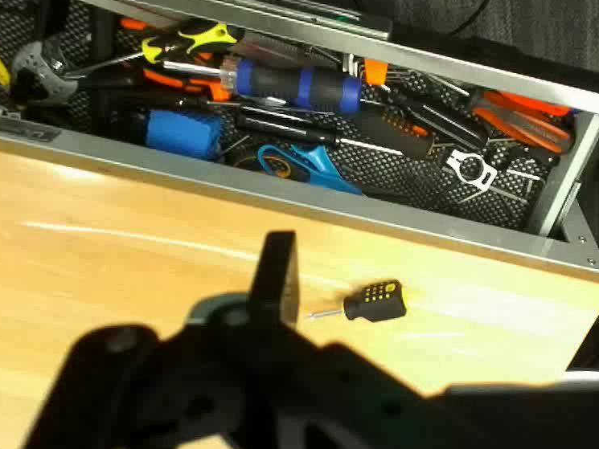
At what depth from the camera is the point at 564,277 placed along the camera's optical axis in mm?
561

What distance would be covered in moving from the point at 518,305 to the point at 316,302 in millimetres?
215

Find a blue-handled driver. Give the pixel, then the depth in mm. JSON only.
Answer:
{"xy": [299, 87], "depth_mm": 609}

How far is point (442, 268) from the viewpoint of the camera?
0.586 metres

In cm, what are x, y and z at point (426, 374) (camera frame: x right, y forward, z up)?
(14.6, 66.1, -17.3)

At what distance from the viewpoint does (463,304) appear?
1.980ft

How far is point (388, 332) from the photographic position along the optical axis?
641mm

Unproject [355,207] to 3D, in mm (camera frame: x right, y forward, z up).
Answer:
(59, 613, 18)

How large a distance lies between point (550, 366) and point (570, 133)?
0.842 feet

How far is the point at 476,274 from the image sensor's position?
581 millimetres

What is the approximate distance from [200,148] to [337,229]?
177mm

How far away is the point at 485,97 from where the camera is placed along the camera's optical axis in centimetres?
59.1

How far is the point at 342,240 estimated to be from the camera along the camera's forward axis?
594 millimetres

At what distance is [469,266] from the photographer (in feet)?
1.897

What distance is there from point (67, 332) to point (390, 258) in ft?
1.302
